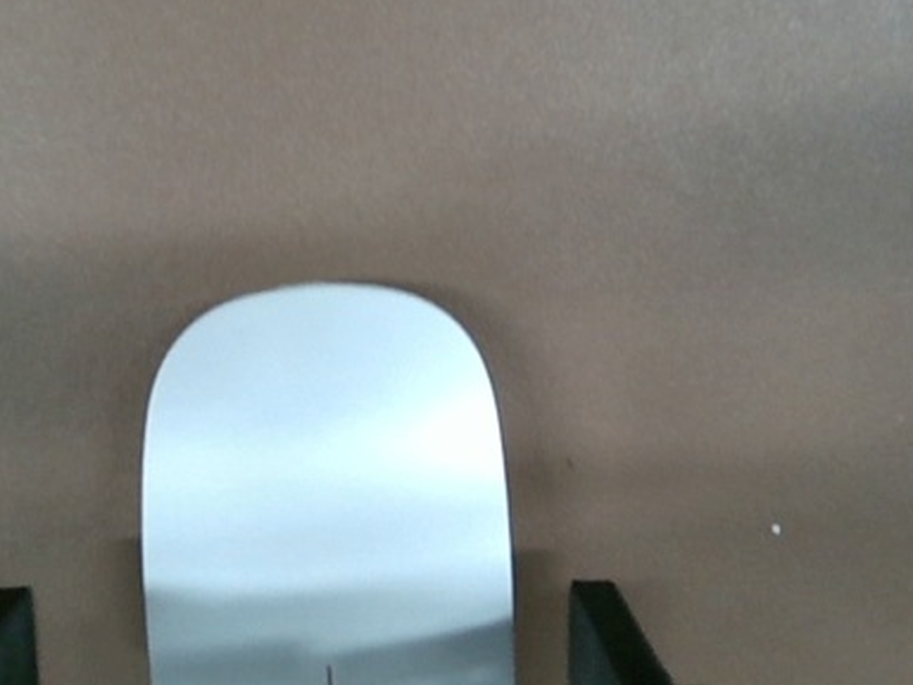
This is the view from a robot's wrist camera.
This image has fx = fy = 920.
How far must the end effector travel sideways and vertically to aim directly at the white mouse at pixel (x=329, y=557), in cm? -> right 0.5 cm, up 1.4 cm
Could you estimate how far the white mouse at pixel (x=329, y=557) is from the camera, in cm? -> 15.1 cm
